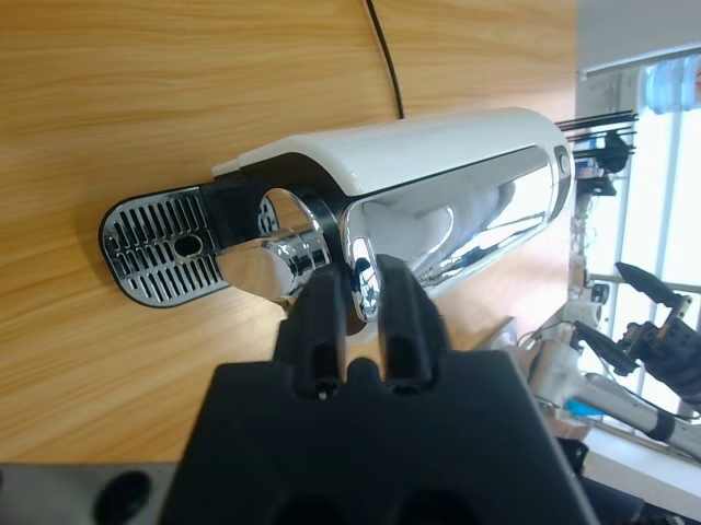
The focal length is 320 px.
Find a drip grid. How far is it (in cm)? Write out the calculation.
Pixel: (154, 242)
Opposite edges: (143, 196), (175, 305)
Size in pixels = √((175 − 143)² + (305 − 196)²) = 114 px
Real size ≈ 8.3 cm
Depth = focal length × real size ÷ size in pixels = 320 × 8.3 ÷ 114 = 23.3 cm
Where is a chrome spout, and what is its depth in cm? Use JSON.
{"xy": [275, 246], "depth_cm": 13.6}
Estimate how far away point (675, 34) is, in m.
1.30
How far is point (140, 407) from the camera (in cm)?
27.3
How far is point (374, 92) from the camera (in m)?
0.37
